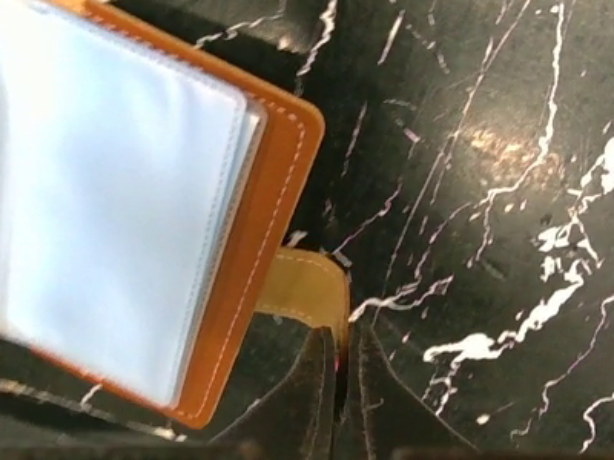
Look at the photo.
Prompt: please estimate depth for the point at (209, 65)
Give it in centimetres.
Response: 13 cm

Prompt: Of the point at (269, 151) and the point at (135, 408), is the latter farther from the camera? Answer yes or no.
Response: yes

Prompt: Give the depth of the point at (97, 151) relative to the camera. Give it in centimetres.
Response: 14 cm

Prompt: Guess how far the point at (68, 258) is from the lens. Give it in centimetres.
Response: 15 cm

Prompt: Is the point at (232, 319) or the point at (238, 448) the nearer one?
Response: the point at (238, 448)

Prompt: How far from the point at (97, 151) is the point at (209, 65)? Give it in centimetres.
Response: 3 cm

